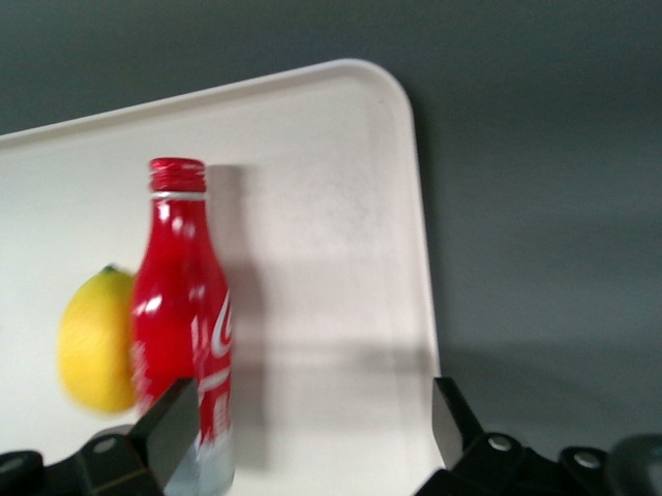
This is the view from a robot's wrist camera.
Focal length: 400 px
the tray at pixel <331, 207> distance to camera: 23.3 cm
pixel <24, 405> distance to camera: 28.9 cm
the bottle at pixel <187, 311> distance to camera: 20.2 cm
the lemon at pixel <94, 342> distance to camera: 21.9 cm
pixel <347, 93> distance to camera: 22.6 cm
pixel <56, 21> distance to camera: 26.0 cm
